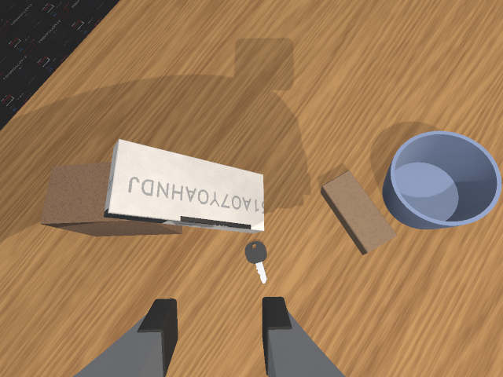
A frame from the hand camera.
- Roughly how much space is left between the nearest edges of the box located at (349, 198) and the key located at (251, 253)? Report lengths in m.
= 0.07
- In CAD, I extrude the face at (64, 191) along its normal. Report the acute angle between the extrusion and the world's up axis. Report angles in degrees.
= 0
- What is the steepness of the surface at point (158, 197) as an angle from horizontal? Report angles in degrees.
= 45
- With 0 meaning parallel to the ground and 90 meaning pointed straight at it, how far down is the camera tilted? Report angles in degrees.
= 70
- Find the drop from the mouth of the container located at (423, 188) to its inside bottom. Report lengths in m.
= 0.04
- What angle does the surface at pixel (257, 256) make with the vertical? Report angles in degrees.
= 90
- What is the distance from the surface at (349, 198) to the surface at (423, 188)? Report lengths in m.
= 0.07
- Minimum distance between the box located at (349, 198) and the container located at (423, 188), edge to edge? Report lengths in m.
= 0.01
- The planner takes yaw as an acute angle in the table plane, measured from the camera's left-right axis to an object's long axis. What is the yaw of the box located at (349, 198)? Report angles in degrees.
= 61
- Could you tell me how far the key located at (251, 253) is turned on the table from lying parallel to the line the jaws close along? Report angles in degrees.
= 75
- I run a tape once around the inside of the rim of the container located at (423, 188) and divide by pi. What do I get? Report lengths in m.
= 0.07
